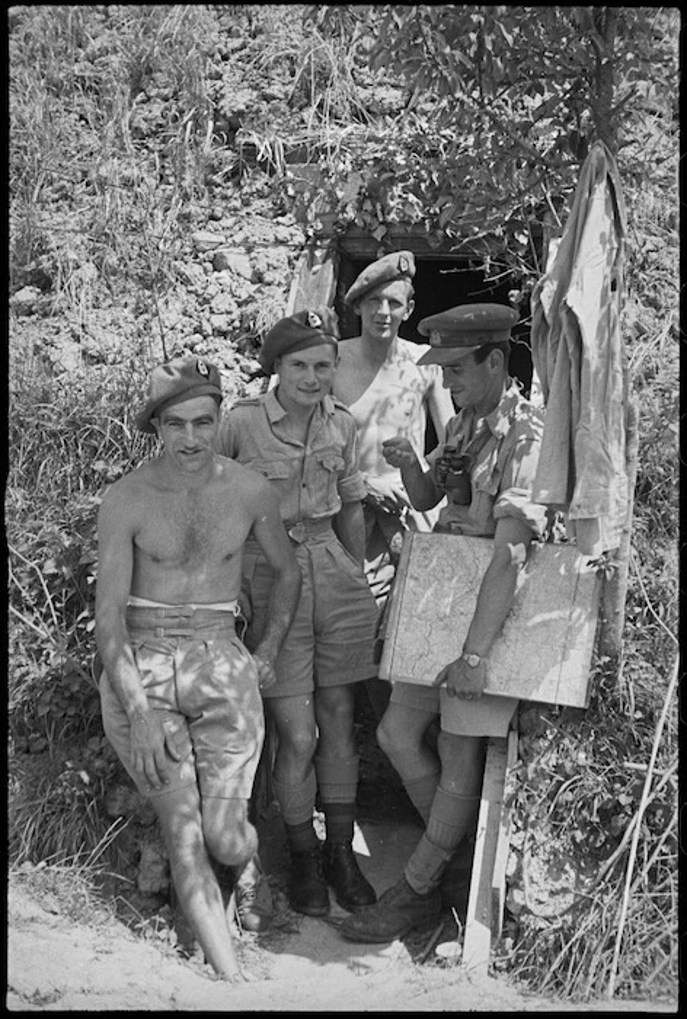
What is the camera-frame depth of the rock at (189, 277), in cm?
746.1
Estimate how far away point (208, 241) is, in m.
7.551
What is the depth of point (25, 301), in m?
7.484
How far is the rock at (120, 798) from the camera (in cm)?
556.6
